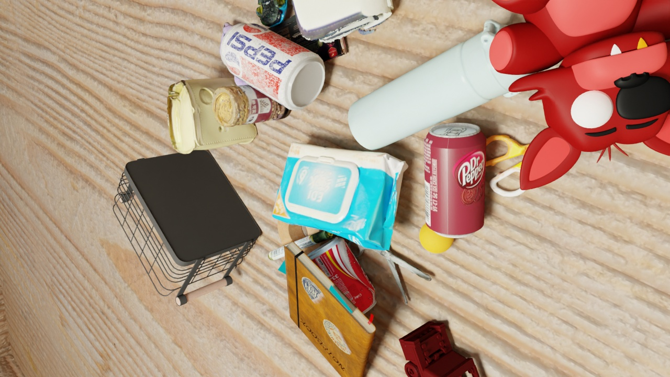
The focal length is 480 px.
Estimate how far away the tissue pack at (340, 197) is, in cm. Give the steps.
Edge pixels: (280, 183), (397, 208)
Physical size ~ 15.8 cm
Size in pixels = sqrt((397 - 280)**2 + (208 - 183)**2) = 120 px
Depth = focal length * physical size / size in pixels = 480 * 15.8 / 120 = 63.2 cm
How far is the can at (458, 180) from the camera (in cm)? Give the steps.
Edge pixels: (456, 122), (456, 238)
Physical size ~ 12.5 cm
Size in pixels = 238 - 122 = 116 px
Depth = focal length * physical size / size in pixels = 480 * 12.5 / 116 = 51.7 cm
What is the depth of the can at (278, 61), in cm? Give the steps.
Edge pixels: (221, 38), (321, 91)
Physical size ~ 15.1 cm
Size in pixels = sqrt((321 - 221)**2 + (91 - 38)**2) = 113 px
Depth = focal length * physical size / size in pixels = 480 * 15.1 / 113 = 64.1 cm
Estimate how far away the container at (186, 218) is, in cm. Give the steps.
Edge pixels: (143, 158), (216, 289)
Physical size ~ 26.4 cm
Size in pixels = sqrt((216 - 143)**2 + (289 - 158)**2) = 150 px
Depth = focal length * physical size / size in pixels = 480 * 26.4 / 150 = 84.5 cm
